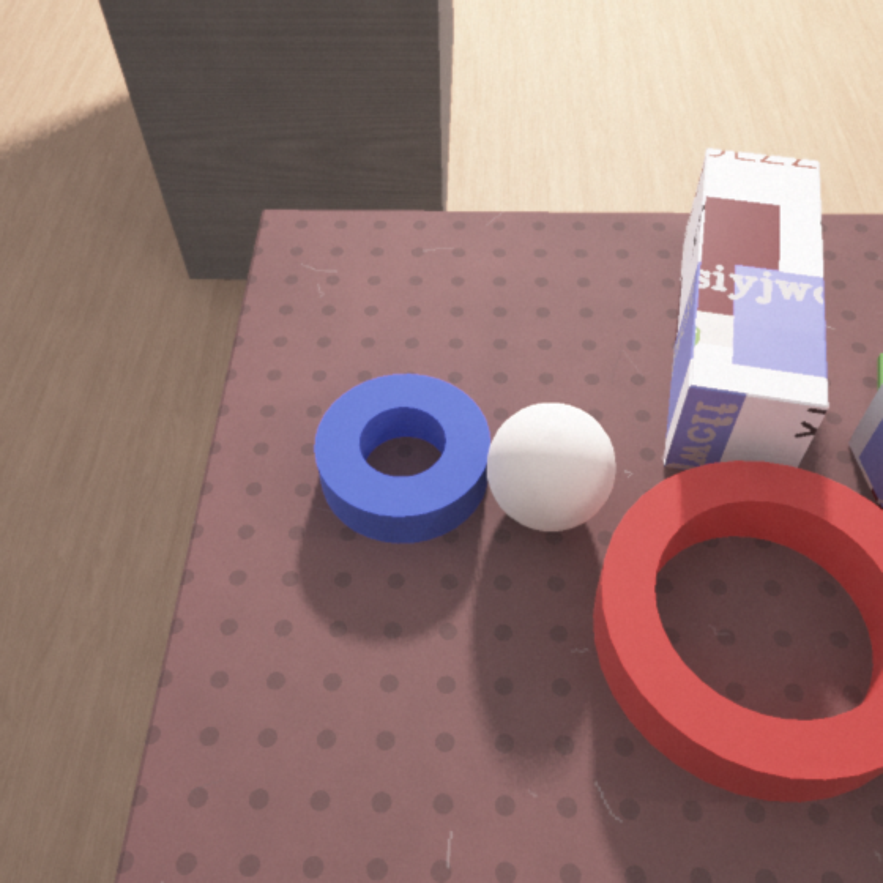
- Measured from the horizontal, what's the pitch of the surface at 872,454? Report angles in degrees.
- 90°
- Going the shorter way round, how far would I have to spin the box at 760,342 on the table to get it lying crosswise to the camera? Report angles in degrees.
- 78°
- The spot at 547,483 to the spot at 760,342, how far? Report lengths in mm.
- 93 mm
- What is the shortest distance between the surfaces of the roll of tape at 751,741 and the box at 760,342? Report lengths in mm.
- 8 mm
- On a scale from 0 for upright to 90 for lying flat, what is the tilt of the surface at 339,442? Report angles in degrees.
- 90°
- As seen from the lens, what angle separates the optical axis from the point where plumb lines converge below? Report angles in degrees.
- 36°
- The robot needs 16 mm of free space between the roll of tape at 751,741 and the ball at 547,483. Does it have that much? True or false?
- False
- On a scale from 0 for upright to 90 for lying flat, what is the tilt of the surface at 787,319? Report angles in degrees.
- 90°
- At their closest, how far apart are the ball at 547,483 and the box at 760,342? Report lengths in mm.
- 26 mm
